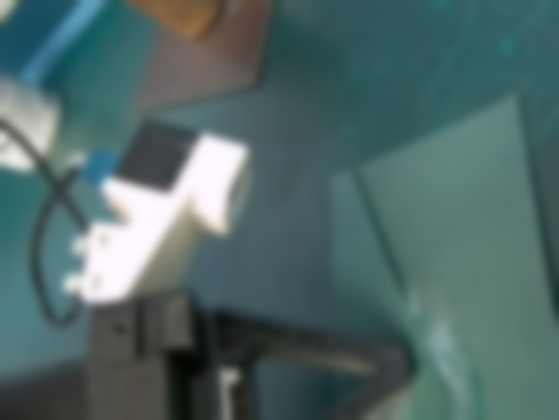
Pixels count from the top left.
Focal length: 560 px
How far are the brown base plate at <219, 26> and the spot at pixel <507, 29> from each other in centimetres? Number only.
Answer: 24.0
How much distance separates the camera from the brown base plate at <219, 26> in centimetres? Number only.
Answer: 43.1
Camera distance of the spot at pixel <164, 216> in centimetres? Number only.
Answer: 24.6
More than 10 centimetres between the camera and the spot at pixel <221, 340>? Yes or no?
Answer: yes
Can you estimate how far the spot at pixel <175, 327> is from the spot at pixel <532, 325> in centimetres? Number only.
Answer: 12.8
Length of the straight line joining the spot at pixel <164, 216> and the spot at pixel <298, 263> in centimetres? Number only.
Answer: 8.5
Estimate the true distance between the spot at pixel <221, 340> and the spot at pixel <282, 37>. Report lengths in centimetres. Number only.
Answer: 21.1
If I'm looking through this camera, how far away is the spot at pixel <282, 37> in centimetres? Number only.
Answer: 37.4
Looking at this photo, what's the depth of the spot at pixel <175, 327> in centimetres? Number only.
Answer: 20.5
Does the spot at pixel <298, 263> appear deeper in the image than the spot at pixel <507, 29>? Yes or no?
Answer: yes
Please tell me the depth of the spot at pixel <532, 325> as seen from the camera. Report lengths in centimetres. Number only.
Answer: 20.1
